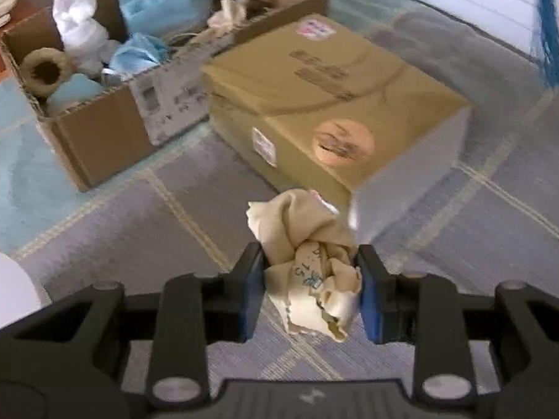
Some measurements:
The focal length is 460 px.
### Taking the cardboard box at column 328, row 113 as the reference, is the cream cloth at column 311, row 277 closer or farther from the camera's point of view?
Closer

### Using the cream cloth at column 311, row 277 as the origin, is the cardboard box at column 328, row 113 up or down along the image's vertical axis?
Up

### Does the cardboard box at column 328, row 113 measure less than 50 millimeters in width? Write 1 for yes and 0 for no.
0

